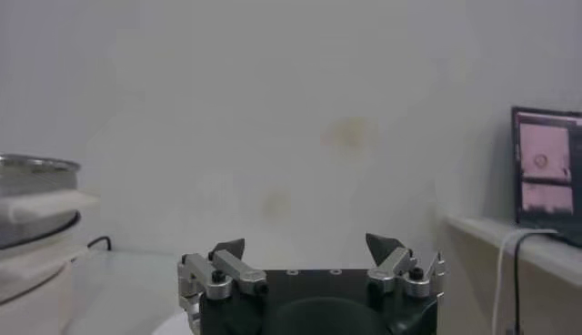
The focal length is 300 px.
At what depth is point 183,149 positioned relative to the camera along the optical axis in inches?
26.79

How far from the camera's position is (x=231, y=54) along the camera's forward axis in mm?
669

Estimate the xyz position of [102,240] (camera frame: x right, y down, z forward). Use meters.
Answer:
(-0.432, 0.153, 0.672)

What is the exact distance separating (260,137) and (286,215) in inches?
7.39

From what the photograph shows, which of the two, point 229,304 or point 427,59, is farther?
point 427,59

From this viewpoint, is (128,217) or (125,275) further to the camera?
(128,217)

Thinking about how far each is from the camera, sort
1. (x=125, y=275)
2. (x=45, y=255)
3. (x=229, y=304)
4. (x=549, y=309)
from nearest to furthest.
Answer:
(x=229, y=304) < (x=45, y=255) < (x=125, y=275) < (x=549, y=309)

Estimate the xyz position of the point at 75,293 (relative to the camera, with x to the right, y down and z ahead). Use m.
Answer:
(-0.361, 0.200, 0.492)

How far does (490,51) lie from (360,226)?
1.661 ft

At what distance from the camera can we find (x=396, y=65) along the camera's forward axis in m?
0.680

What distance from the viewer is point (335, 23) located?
671 millimetres

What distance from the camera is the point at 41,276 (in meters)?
0.341

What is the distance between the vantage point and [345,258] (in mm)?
702

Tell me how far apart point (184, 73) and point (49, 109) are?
0.320 meters

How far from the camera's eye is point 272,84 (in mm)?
672

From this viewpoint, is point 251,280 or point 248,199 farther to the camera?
point 248,199

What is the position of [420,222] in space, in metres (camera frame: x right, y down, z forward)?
(0.301, 0.116, 0.705)

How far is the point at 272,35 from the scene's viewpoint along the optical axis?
0.668 meters

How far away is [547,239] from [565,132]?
313 millimetres

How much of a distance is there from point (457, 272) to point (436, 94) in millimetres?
427

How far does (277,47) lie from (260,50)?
0.128 feet

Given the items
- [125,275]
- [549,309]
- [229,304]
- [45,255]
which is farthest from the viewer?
[549,309]

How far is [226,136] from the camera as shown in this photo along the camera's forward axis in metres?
0.677
